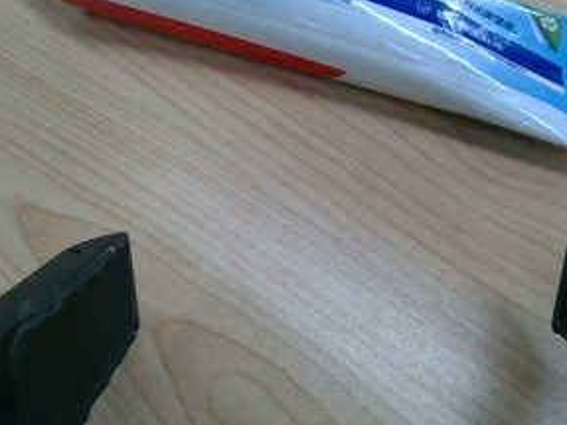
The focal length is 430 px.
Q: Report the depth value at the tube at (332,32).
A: approximately 12.8 centimeters
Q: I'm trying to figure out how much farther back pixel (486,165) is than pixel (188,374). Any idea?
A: approximately 2.5 centimeters
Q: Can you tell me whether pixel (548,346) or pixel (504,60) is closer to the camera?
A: pixel (548,346)
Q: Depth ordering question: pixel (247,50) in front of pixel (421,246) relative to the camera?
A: no
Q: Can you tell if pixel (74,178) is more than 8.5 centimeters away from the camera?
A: yes
